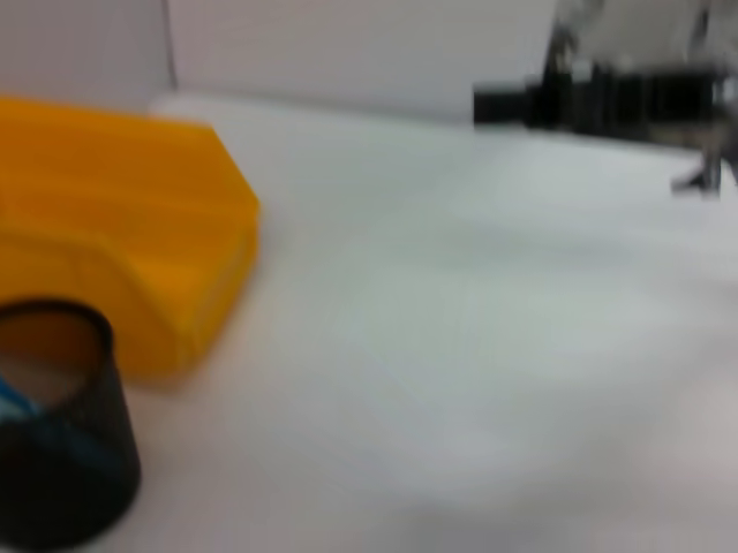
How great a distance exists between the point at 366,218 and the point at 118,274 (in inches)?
10.33

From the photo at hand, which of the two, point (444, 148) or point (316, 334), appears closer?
point (316, 334)

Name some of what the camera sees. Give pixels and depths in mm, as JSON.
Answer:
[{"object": "pen holder", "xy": [58, 438], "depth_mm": 301}]

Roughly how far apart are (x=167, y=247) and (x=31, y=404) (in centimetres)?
17.1

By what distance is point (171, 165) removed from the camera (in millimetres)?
485

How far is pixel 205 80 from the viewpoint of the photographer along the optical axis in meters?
0.799

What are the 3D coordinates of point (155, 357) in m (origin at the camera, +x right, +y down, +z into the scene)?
(-0.123, 0.047, 0.423)

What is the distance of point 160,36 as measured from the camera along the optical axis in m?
0.767

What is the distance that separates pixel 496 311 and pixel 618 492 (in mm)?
158

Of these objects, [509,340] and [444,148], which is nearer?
[509,340]

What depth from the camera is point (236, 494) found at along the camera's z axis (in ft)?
1.238

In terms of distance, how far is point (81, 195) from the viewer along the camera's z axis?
507 mm

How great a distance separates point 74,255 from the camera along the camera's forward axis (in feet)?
1.239

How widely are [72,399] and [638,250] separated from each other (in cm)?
44.8

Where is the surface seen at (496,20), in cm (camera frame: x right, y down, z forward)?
(13.4, -25.8, 70.1)

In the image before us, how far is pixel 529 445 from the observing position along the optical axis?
1.344ft

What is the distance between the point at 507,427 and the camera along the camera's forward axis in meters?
0.419
